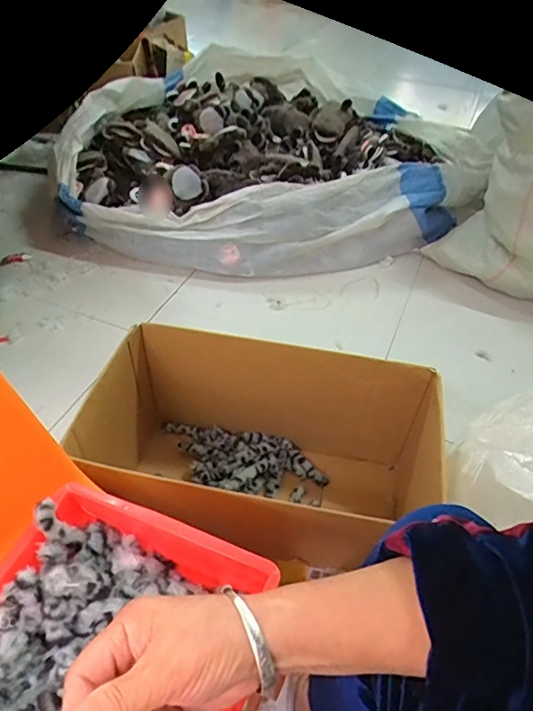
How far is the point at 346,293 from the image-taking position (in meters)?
1.322

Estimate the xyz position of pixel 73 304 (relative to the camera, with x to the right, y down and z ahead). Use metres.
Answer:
(-0.487, -0.128, 1.272)

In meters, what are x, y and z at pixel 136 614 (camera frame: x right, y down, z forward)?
(-0.078, 0.156, 0.303)

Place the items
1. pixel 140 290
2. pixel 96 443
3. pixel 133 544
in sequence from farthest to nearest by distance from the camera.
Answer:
pixel 140 290 → pixel 96 443 → pixel 133 544

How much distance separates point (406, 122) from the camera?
150.1cm

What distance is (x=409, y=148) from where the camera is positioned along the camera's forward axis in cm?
141.7

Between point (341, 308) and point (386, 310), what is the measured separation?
11.5cm

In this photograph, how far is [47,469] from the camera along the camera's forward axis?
524mm

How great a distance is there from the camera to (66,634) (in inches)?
17.41

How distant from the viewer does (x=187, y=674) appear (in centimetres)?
27.7

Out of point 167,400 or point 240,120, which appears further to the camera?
point 240,120

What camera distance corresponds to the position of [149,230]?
130.7 cm

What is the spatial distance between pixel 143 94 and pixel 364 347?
1097mm

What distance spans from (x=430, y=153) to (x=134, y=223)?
0.827 m

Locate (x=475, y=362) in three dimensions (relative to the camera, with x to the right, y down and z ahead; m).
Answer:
(0.516, 0.017, 1.248)

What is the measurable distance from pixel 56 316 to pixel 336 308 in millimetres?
699

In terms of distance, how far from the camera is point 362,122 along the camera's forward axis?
156.7 cm

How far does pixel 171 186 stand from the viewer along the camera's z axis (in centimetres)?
135.9

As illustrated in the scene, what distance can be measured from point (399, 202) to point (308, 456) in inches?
27.65

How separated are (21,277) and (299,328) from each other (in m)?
0.739

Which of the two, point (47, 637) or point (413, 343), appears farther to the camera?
point (413, 343)

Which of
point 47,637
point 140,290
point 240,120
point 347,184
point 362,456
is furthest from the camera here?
point 240,120

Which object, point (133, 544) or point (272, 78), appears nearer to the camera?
point (133, 544)
